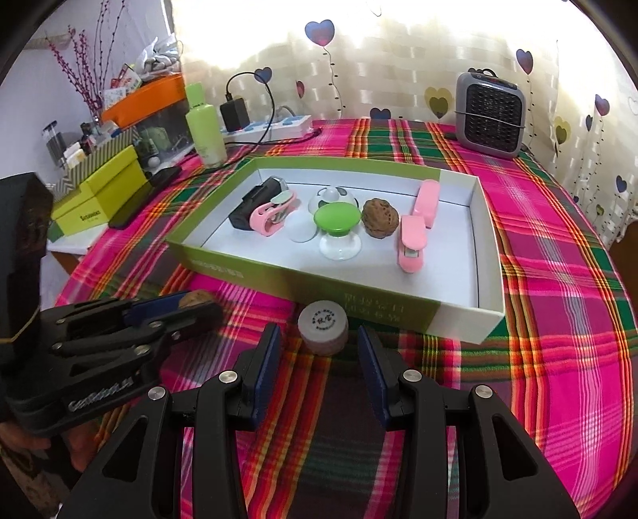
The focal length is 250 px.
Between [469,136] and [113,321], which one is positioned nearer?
[113,321]

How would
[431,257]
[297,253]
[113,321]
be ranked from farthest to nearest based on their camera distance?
1. [297,253]
2. [431,257]
3. [113,321]

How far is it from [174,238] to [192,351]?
3.81 inches

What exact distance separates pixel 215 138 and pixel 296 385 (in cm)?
38.0

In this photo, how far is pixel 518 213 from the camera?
0.629ft

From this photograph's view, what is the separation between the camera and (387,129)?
38.3 centimetres

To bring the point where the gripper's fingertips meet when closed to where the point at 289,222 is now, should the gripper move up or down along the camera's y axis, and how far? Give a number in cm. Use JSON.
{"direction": "up", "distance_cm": 7.2}

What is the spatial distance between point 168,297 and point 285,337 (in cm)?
8.7

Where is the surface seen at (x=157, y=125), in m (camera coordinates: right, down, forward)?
(-0.391, -0.348, 0.431)

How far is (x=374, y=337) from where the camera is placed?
101 millimetres

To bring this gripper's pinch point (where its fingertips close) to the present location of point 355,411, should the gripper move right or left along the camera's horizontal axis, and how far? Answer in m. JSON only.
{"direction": "right", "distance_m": 0.019}

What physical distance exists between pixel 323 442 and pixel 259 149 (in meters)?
0.421

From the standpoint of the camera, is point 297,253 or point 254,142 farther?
point 254,142

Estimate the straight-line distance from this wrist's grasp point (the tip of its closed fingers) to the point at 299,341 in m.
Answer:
0.021

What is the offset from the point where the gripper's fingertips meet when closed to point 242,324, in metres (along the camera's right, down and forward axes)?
(-0.051, 0.002, 0.028)

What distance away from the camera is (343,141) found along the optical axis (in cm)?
35.6

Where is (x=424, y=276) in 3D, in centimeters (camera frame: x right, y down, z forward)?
(7.5, 0.6, 16.0)

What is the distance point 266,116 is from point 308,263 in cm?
52.5

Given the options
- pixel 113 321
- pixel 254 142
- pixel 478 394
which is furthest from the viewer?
pixel 254 142

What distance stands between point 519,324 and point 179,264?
28.6 centimetres

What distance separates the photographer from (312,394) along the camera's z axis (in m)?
0.121

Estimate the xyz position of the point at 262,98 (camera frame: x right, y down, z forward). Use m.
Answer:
(-0.133, -0.420, 0.490)

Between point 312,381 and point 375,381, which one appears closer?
point 375,381

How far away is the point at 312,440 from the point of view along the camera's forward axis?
104mm

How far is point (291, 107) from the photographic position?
486mm

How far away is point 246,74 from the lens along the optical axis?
0.446 m

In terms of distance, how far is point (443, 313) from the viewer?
0.112 metres
